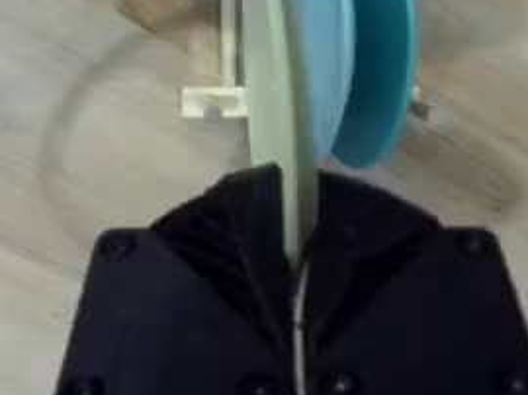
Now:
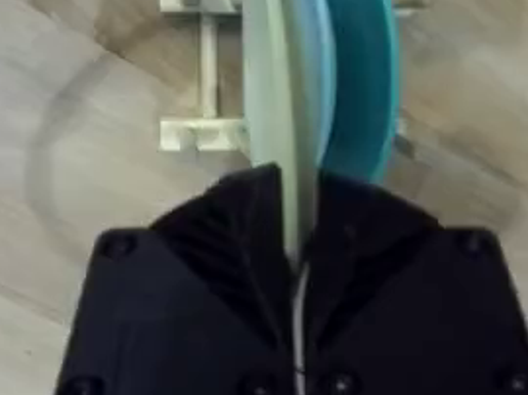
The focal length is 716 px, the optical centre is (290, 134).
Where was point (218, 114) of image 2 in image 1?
[237, 82]
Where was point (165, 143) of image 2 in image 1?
[187, 110]
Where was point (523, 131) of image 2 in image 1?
out of view
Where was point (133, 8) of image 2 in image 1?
out of view
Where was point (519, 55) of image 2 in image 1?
out of view
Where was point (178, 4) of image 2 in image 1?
out of view
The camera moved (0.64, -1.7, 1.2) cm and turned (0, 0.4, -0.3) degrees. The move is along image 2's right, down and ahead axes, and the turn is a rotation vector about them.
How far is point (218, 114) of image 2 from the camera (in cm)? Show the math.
Match in image 1: (237, 82)
Lens distortion: small
Without the rotation = (237, 82) rotated by (0, -0.4, 0.3) degrees = (232, 82)
Shift in y = 82 − 114 = -32 px
Pixels from centre = 82 − 134 = -52 px
Depth = (focal length × move down − pixels from centre × move ahead) ÷ shift = (716 × (-1.7) − (-52) × 1.2) ÷ (-32) = (-1217.2 − (-62.4)) ÷ (-32) = -1154.8 ÷ (-32) = 36.1 cm
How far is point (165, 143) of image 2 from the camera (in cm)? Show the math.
Match in image 1: (187, 110)
Lens distortion: small
Without the rotation = (187, 110) rotated by (0, -0.4, 0.3) degrees = (182, 109)
Shift in y = 109 − 143 = -34 px
Pixels from centre = 109 − 134 = -25 px
Depth = (focal length × move down − pixels from centre × move ahead) ÷ shift = (716 × (-1.7) − (-25) × 1.2) ÷ (-34) = (-1217.2 − (-30)) ÷ (-34) = -1187.2 ÷ (-34) = 34.9 cm
